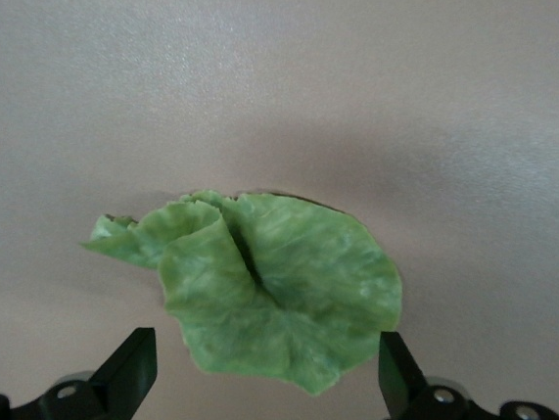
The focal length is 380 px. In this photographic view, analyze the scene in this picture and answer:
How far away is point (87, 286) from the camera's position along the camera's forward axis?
19.8 cm

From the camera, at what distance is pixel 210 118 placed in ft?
0.561

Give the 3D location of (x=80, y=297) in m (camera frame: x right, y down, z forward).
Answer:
(-0.103, 0.045, 0.200)

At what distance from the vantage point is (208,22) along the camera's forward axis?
6.30 inches

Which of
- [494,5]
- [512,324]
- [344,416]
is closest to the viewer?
[494,5]

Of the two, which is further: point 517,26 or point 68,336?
point 68,336

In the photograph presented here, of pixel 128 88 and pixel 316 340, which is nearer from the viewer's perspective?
pixel 128 88

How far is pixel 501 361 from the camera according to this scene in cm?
19.5

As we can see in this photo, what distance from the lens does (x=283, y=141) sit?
0.172 meters

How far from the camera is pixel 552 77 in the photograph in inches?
6.17

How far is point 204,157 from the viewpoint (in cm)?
17.6

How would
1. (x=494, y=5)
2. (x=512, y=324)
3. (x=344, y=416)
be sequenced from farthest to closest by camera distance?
1. (x=344, y=416)
2. (x=512, y=324)
3. (x=494, y=5)

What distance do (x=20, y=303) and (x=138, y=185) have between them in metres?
0.095

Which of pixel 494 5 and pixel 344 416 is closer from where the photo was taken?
pixel 494 5

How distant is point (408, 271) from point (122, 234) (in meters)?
0.139

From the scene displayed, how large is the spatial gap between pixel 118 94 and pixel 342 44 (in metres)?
0.101

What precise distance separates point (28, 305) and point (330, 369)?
0.162 metres

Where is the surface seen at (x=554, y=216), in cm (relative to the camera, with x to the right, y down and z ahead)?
(12.9, 0.3, 17.3)

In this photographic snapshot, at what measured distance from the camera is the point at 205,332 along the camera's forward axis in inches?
7.69

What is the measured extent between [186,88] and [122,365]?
113 mm

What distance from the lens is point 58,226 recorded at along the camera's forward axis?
0.190 metres

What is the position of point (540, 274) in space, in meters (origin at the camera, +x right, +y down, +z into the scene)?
(0.128, 0.032, 0.180)

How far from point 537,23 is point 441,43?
40mm
